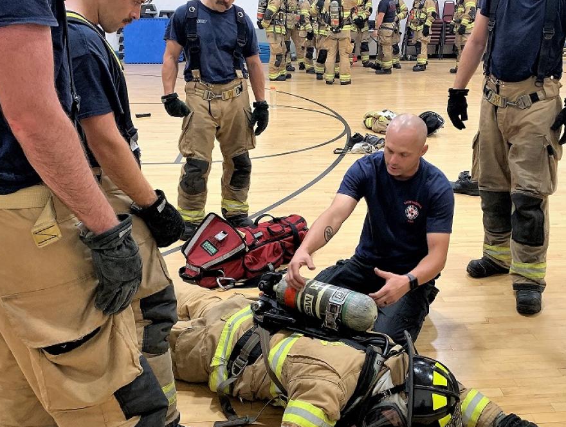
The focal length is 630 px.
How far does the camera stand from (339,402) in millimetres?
2564

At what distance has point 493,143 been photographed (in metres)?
4.09

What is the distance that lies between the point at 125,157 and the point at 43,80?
2.28ft

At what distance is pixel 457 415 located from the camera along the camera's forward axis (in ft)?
9.11

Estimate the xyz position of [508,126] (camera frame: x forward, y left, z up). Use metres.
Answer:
(3.94, -1.44, 0.55)

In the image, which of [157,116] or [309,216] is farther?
[157,116]

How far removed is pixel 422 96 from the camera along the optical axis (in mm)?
11512

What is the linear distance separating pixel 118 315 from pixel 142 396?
9.8 inches

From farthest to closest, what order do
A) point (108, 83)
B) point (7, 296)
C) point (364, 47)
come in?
point (364, 47) > point (108, 83) > point (7, 296)

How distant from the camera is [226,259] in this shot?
448 cm

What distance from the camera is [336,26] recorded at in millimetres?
12718

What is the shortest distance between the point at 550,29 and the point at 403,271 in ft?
5.61

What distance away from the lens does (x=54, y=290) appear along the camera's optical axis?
167 cm

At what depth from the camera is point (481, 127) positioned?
162 inches

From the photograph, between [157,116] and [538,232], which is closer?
[538,232]

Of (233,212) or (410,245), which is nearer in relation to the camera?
(410,245)

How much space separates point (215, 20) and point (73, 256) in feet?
12.4

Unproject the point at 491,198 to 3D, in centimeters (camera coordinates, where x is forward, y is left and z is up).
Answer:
(424, -142, 10)

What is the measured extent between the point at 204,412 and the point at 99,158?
5.00ft

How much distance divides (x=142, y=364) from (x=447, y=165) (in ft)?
18.4

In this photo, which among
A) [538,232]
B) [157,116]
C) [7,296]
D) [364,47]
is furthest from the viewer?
[364,47]

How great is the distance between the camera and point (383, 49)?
48.9ft

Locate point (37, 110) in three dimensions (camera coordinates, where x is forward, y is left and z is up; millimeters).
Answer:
(1435, 542, 229)
